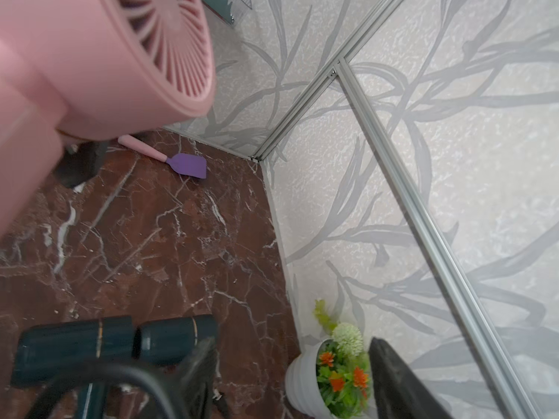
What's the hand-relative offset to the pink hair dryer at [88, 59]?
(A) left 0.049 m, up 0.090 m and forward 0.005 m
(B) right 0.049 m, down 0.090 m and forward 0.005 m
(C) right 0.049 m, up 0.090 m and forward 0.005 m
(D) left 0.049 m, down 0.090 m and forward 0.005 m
A
